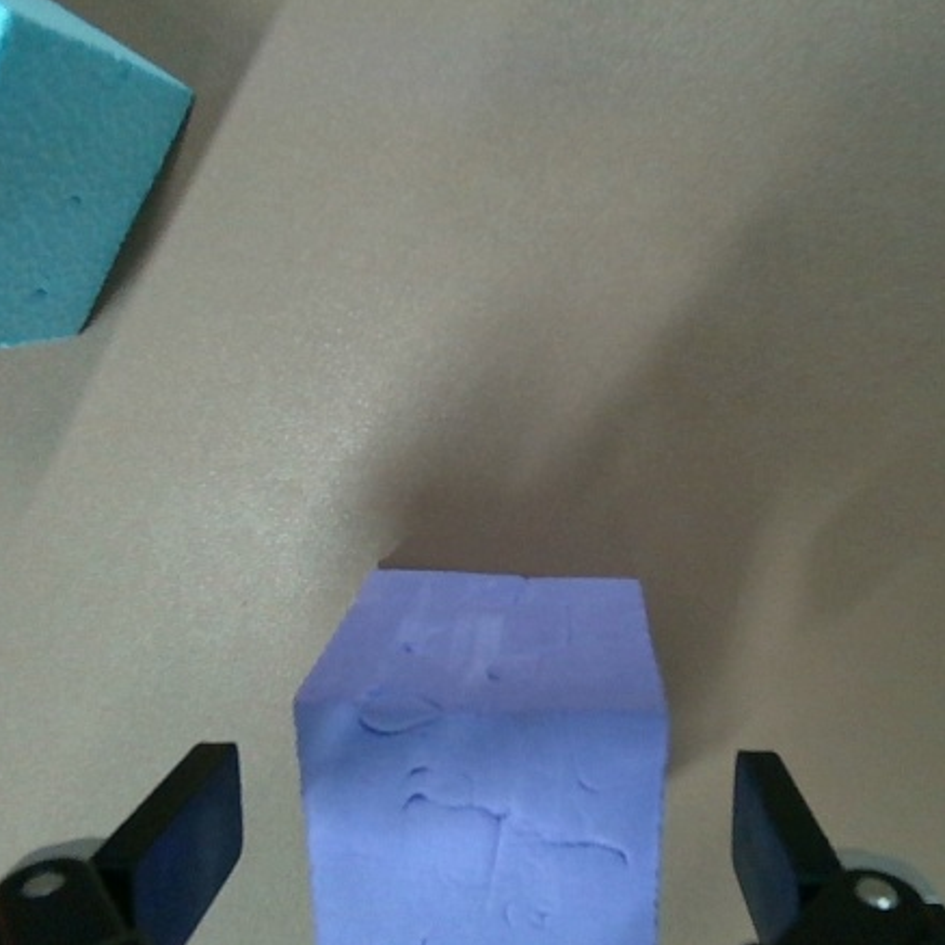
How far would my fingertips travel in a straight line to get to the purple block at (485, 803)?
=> About 2.3 centimeters.
